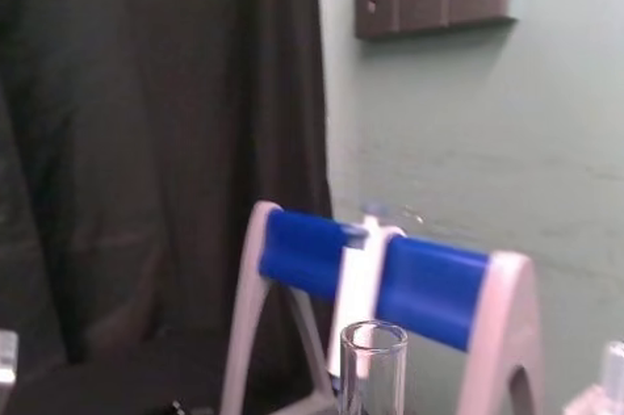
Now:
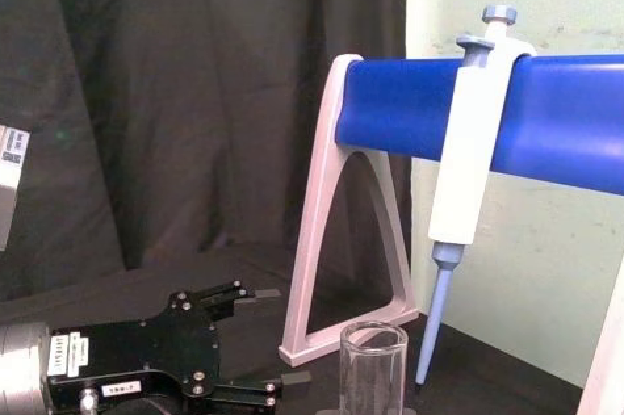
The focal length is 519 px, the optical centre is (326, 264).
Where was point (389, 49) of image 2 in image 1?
[312, 156]
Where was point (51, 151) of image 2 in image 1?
[2, 264]
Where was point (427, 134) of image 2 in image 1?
[327, 282]
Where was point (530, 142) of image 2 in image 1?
[400, 301]
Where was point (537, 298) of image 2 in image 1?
[448, 372]
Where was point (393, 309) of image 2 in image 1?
[313, 401]
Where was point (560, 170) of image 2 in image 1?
[419, 325]
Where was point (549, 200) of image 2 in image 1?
hidden
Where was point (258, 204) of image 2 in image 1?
[196, 295]
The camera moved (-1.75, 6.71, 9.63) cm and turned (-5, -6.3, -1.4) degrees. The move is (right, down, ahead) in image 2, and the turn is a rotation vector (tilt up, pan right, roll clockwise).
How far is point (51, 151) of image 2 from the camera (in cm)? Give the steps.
In image 1: (2, 264)
Lens distortion: small
Corrected for the turn = (2, 264) rotated by (5, 6.3, 1.4) degrees = (76, 213)
Parallax in y = 213 - 151 = 62 px
Pixels from centre = 213 - 264 = -51 px
Depth = (focal length * move down - pixels from centre * move ahead) / parallax = (519 * 6.71 - (-51) * 9.63) / 62 = (3482.49 - (-491.13)) / 62 = 3973.62 / 62 = 64.1 cm
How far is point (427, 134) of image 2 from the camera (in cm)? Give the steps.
In image 1: (327, 282)
Lens distortion: small
Corrected for the turn = (327, 282) rotated by (5, 6.3, 1.4) degrees = (384, 237)
Parallax in y = 237 - 134 = 103 px
Pixels from centre = 237 - 264 = -27 px
Depth = (focal length * move down - pixels from centre * move ahead) / parallax = (519 * 6.71 - (-27) * 9.63) / 103 = (3482.49 - (-260.01)) / 103 = 3742.5 / 103 = 36.3 cm
